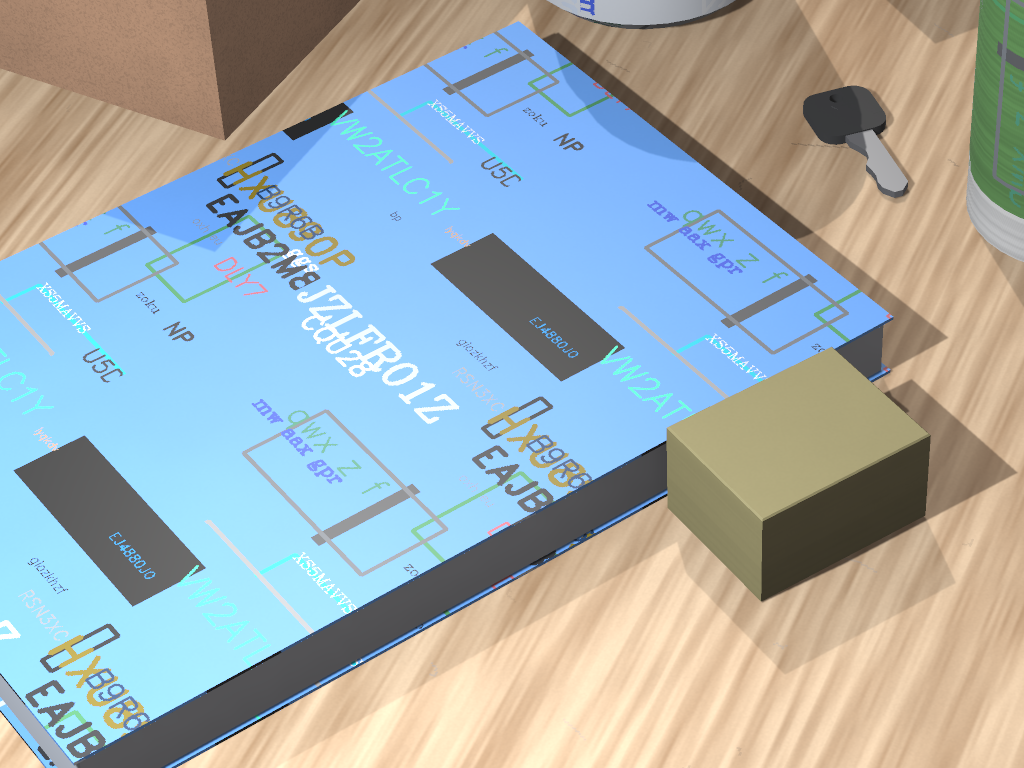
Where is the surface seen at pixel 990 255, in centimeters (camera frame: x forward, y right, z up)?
(84.5, 13.2, 3.5)

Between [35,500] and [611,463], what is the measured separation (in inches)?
5.66

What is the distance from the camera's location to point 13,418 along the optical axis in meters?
0.79

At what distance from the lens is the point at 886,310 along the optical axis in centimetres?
83.0

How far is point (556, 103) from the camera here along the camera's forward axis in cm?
87.2

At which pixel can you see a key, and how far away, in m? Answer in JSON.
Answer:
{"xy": [856, 129], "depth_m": 0.883}

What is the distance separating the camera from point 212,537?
0.75 m

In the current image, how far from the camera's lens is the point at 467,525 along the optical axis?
0.75m

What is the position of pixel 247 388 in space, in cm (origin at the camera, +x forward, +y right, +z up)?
(79.0, -6.8, -0.1)

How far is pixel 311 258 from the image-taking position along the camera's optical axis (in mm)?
826

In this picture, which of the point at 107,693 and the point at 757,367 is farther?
the point at 757,367

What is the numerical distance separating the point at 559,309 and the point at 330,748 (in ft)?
0.47

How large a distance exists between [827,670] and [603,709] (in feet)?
0.18

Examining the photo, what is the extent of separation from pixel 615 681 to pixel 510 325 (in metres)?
0.11

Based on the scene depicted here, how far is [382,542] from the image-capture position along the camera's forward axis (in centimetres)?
74.7

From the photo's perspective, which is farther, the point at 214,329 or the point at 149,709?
the point at 214,329

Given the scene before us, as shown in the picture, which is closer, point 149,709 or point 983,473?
point 149,709

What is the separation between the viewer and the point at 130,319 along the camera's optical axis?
81.1cm
